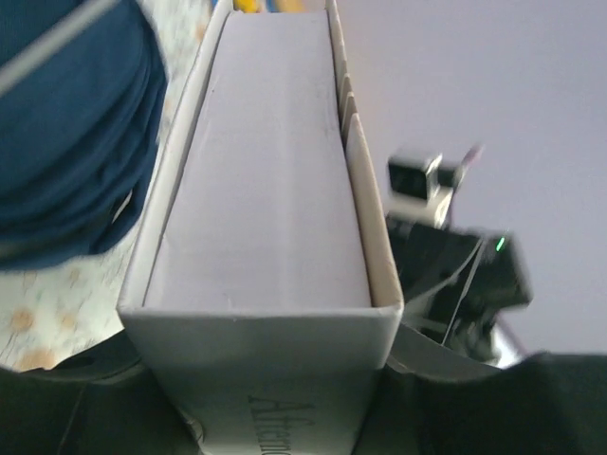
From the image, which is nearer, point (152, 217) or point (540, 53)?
point (152, 217)

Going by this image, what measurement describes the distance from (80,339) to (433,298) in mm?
305

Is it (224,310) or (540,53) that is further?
(540,53)

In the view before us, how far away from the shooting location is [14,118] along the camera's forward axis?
10.47 inches

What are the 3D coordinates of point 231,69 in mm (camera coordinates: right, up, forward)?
(-20, 44, 112)

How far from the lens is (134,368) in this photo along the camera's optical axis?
67 mm

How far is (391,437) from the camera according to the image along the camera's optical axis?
7.1 cm

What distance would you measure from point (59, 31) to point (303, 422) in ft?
1.094

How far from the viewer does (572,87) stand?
2.207 feet

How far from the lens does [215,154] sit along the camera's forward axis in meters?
0.088

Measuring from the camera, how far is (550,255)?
2.416ft

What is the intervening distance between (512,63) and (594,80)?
0.121 m

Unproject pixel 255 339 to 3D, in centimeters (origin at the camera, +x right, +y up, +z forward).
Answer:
(-0.8, -1.8, 6.3)

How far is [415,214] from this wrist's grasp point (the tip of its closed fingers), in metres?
0.245

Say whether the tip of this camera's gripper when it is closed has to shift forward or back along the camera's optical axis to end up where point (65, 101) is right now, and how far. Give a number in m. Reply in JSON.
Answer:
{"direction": "forward", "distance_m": 0.149}

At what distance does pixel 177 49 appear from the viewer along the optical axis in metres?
0.545

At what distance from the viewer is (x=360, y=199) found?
80mm

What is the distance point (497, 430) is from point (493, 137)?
2.563ft

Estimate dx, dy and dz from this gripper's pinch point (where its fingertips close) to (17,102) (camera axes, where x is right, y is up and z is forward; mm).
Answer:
(-186, 106, 119)

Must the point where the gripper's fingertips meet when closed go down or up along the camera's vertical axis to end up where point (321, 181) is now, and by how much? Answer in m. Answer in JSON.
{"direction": "up", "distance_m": 0.030}

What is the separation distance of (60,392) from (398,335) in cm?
6.8

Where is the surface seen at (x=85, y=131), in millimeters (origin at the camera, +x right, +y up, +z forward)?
(-174, 77, 315)

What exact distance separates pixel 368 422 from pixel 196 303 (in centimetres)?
4.9

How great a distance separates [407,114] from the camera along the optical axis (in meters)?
0.793

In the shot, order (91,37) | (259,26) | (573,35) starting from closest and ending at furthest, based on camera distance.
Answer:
(259,26)
(91,37)
(573,35)

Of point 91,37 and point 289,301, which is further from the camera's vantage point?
point 91,37

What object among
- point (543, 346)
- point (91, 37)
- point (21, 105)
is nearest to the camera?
point (21, 105)
